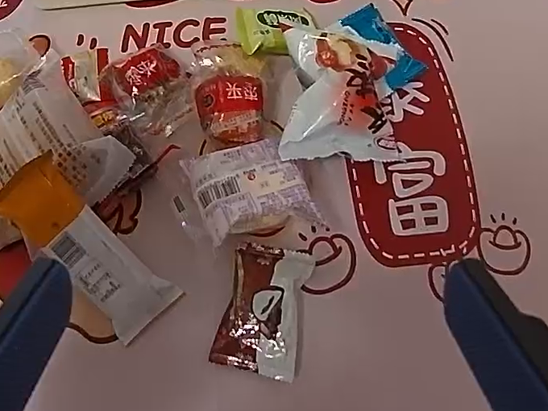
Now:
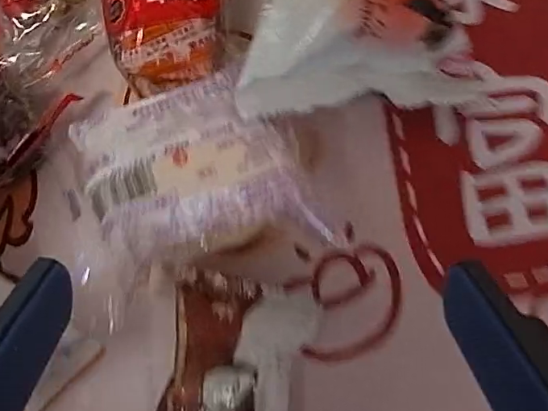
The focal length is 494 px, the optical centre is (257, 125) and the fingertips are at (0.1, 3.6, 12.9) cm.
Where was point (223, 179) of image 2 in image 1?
[273, 188]
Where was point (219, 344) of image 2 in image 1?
[261, 280]
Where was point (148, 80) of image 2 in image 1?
[219, 140]
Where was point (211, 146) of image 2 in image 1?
[266, 172]
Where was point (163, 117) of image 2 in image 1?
[239, 158]
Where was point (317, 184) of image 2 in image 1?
[311, 201]
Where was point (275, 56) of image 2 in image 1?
[297, 132]
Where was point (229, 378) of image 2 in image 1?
[267, 296]
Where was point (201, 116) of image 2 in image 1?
[260, 158]
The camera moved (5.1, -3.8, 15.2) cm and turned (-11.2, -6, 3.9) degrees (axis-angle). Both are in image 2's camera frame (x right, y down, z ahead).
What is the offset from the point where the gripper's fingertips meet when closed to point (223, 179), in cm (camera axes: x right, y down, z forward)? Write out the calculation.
Same point in image 1: (273, 188)
Lens distortion: small
Corrected for the turn = (273, 188) rotated by (11.2, 6, -3.9) degrees = (326, 88)
Disparity in x = 326 - 223 = 103 px
Pixels from centre = 326 - 257 = 69 px
Depth = (focal length · move right - pixels from centre · move ahead) / disparity = (494 · 5.1 - 69 · 15.2) / 103 = (2519.4 - 1048.8) / 103 = 1470.6 / 103 = 14.3 cm
Right of the camera = (x - centre x) · depth / focal length = (223 - 257) · 14.3 / 494 = -1.0 cm
Down from the camera = (y - centre y) · depth / focal length = (179 - 125) · 14.3 / 494 = 1.6 cm
Offset = (right, down, depth) - fingertips = (-1.0, 1.6, 14.3) - (0.1, 3.6, 12.9) = (-1.1, -2.0, 1.4) cm
Is that point where the fingertips would close? no
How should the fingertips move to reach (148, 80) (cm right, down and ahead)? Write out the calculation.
Same point in image 1: (219, 140)
Lens distortion: small
Corrected for the turn = (219, 140) rotated by (11.2, 6, -3.9) degrees = (269, 44)
Disparity in x = 269 - 148 = 121 px
Pixels from centre = 269 - 257 = 12 px
Depth = (focal length · move right - pixels from centre · move ahead) / disparity = (494 · 5.1 - 12 · 15.2) / 121 = (2519.4 - 182.4) / 121 = 2337 / 121 = 19.3 cm
Right of the camera = (x - centre x) · depth / focal length = (148 - 257) · 19.3 / 494 = -4.3 cm
Down from the camera = (y - centre y) · depth / focal length = (80 - 125) · 19.3 / 494 = -1.8 cm
Offset = (right, down, depth) - fingertips = (-4.3, -1.8, 19.3) - (0.1, 3.6, 12.9) = (-4.4, -5.4, 6.4) cm
Is that point where the fingertips would close? no
